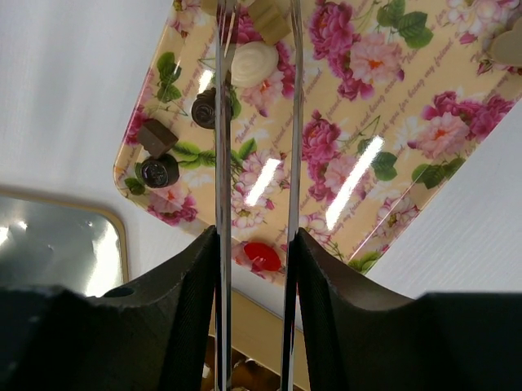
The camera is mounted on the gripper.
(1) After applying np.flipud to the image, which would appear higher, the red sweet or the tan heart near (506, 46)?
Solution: the red sweet
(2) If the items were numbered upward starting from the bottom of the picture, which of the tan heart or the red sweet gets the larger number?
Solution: the tan heart
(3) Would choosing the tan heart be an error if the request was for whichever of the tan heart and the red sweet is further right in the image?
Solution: no
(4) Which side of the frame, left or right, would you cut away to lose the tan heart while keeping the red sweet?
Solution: right
